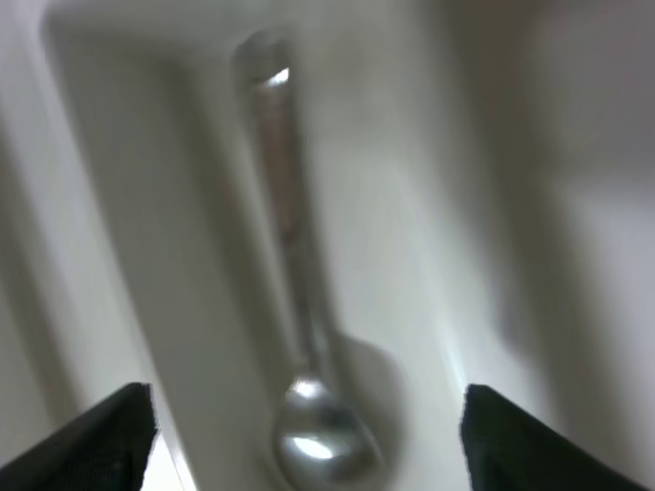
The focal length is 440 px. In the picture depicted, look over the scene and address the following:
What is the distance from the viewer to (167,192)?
0.159 m

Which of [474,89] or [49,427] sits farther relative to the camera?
[49,427]

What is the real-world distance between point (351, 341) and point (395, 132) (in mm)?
78

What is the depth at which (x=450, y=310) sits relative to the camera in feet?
0.527

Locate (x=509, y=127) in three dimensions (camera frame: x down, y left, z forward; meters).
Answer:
(-0.039, -0.061, 0.151)

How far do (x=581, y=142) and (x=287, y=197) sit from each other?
101mm

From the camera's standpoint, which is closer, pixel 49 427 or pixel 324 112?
pixel 324 112

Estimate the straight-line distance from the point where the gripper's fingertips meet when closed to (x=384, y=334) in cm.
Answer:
7.6

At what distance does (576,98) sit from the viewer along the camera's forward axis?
147 mm

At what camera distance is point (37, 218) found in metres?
0.186

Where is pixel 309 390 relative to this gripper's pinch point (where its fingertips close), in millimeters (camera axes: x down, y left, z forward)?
(21, 2, 74)

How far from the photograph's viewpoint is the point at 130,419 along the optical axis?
8.2 centimetres

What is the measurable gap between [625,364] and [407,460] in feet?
0.274

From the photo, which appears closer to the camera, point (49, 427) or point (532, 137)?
point (532, 137)

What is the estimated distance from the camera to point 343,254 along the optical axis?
0.165 metres

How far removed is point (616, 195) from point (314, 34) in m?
0.115

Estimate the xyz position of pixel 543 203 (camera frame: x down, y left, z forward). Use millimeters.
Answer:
(-14, -72, 152)

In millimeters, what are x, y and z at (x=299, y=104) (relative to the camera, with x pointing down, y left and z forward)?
(-52, 10, 162)

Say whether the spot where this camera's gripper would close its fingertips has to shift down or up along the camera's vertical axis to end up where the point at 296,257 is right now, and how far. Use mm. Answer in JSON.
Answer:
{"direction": "up", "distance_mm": 30}

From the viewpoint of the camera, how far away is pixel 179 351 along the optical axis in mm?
146

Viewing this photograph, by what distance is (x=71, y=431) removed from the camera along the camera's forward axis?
0.224 ft

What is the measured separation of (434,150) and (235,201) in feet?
0.248

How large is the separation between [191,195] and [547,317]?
136 millimetres

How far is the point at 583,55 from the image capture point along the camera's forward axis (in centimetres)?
14.5

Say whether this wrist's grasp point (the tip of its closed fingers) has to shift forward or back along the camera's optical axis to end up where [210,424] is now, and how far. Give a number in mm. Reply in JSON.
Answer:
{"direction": "forward", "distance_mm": 56}
